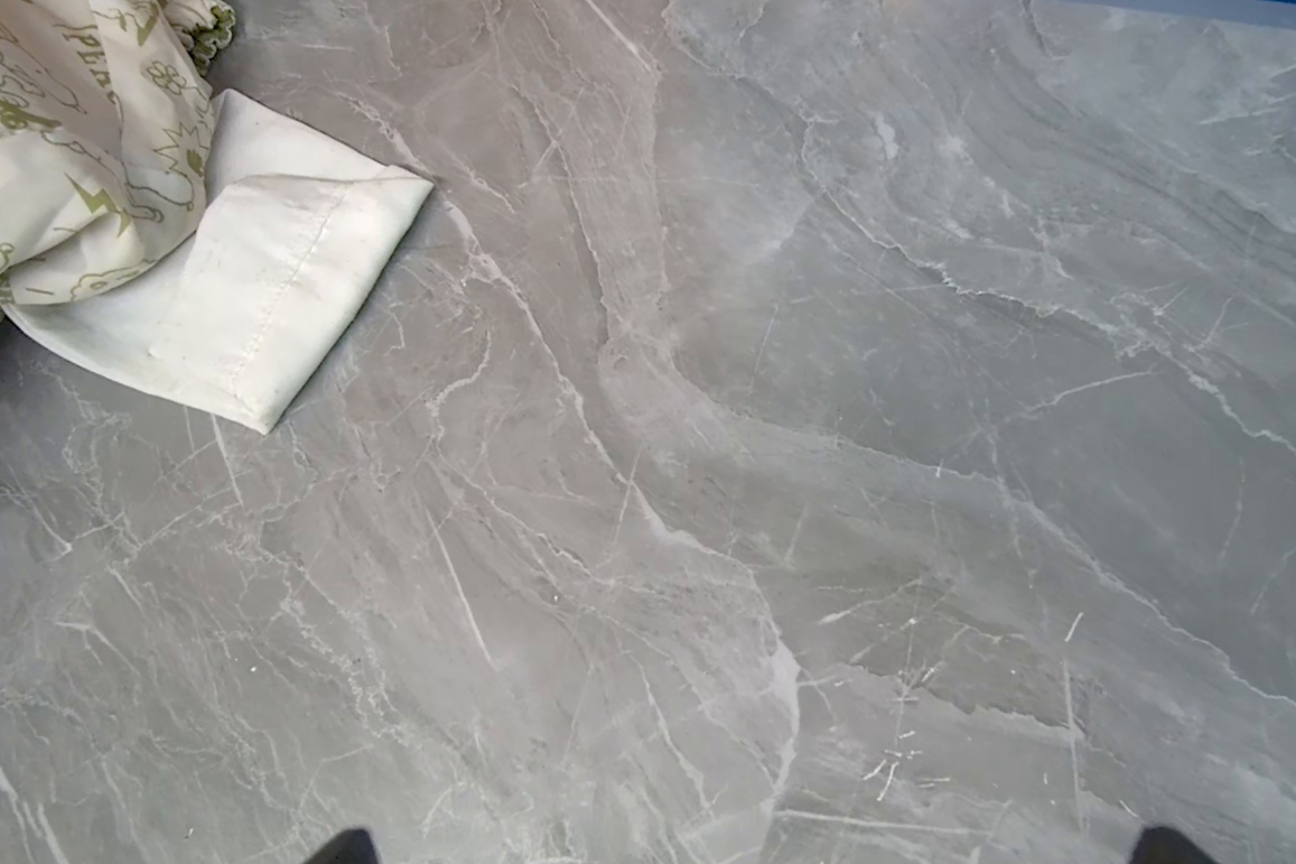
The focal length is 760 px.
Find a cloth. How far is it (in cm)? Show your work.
Position in the image: (215, 333)
Opposite edges: (135, 388), (297, 121)
Size in pixels = √((297 − 135)² + (388 − 121)²) = 312 px
Real size ≈ 13.7 cm
Distance = focal length × real size / size in pixels = 760 × 13.7 / 312 = 33.4 cm
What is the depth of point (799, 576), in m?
0.283
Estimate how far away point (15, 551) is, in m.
0.305
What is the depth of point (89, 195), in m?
0.306
